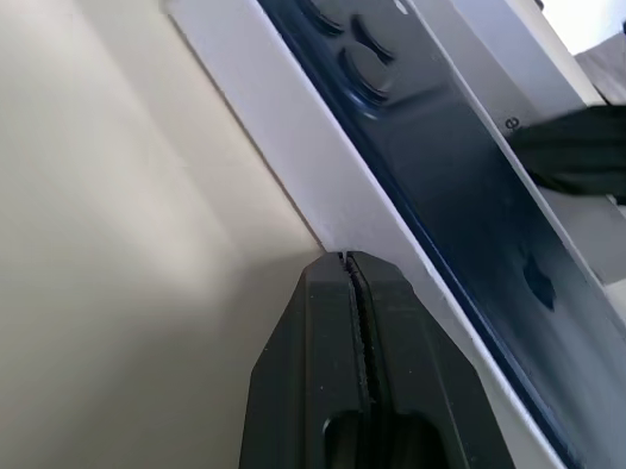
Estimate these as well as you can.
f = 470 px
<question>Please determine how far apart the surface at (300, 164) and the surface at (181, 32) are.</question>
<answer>Just about 0.048 m.</answer>
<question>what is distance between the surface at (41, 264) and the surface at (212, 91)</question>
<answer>Estimated: 0.060 m.</answer>
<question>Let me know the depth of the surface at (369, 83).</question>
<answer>That's 0.110 m.</answer>
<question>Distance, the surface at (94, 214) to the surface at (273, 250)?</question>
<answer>I get 0.038 m.</answer>
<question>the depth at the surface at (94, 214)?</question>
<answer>Somewhere near 0.081 m.</answer>
